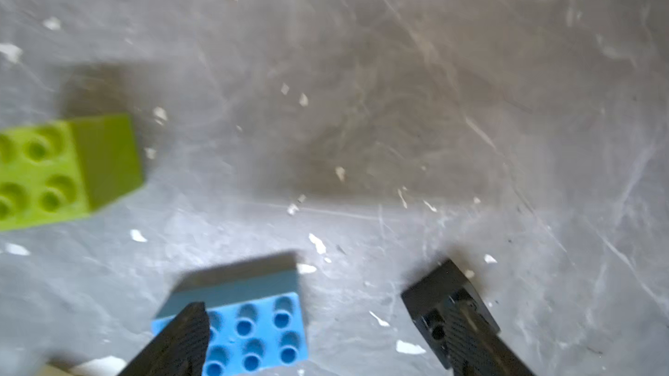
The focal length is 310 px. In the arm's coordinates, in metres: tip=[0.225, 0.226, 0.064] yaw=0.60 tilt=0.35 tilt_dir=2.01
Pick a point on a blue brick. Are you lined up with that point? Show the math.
Blue brick: pixel (253, 308)
Spot straight below the gripper: (315, 232)
Error right in the image: about -0.029 m
Error up in the image: about -0.024 m
Image right, in the arm's axes = (cos(yaw), sin(yaw)) = (cos(0.60), sin(0.60)) = (0.825, 0.565)
Image up, in the arm's axes = (-sin(yaw), cos(yaw)) = (-0.565, 0.825)
Move = error right * image right + error up * image up = -0.029 * (0.825, 0.565) + (-0.024) * (-0.565, 0.825) = (-0.010, -0.036) m
Goal = tip + move = (0.225, 0.226) + (-0.010, -0.036) = (0.215, 0.190) m
Length of the move = sqrt((-0.010)^2 + (-0.036)^2) = 0.037 m
Lined up (within 0.02 m)? 0.037 >= 0.02, so no
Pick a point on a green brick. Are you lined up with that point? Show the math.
Green brick: pixel (54, 170)
Spot straight below the gripper: (315, 232)
Error right in the image: about -0.092 m
Error up in the image: about 0.040 m
Image right, in the arm's axes = (cos(yaw), sin(yaw)) = (cos(0.60), sin(0.60)) = (0.825, 0.565)
Image up, in the arm's axes = (-sin(yaw), cos(yaw)) = (-0.565, 0.825)
Move = error right * image right + error up * image up = -0.092 * (0.825, 0.565) + 0.040 * (-0.565, 0.825) = (-0.098, -0.019) m
Goal = tip + move = (0.225, 0.226) + (-0.098, -0.019) = (0.127, 0.207) m
Length of the move = sqrt((-0.098)^2 + (-0.019)^2) = 0.100 m
Lined up (within 0.02 m)? 0.100 >= 0.02, so no
